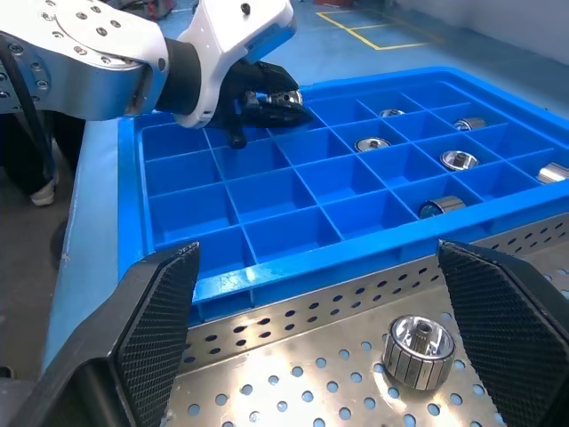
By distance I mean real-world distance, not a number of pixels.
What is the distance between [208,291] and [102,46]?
0.473 feet

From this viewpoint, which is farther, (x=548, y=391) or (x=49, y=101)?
(x=49, y=101)

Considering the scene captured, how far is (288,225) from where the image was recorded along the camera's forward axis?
9.47 inches

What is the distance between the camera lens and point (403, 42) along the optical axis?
2.174ft

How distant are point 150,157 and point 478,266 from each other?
0.284m

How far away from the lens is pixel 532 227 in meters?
0.230

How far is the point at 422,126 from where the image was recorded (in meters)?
0.347

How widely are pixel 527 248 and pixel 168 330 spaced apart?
0.261 m

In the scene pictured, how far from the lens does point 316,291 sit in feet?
0.627

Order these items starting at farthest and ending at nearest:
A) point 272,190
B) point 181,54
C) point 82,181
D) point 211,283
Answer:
point 82,181
point 272,190
point 181,54
point 211,283

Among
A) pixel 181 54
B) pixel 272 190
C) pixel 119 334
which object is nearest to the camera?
pixel 119 334

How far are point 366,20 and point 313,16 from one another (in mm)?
122

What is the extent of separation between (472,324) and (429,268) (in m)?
0.140

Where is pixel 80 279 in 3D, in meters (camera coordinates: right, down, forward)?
(-0.144, 0.048, 0.251)

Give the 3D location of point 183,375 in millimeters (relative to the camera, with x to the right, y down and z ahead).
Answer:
(-54, 91, 196)

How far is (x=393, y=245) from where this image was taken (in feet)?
0.636

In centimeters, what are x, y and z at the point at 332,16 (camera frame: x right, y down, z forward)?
(12.0, -45.6, 80.5)

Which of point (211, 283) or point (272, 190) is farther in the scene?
point (272, 190)

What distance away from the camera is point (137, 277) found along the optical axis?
0.074m

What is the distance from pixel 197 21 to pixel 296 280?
0.174 metres

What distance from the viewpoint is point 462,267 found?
3.56 inches

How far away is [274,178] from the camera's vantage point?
0.272m

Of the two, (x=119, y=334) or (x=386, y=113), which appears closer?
(x=119, y=334)
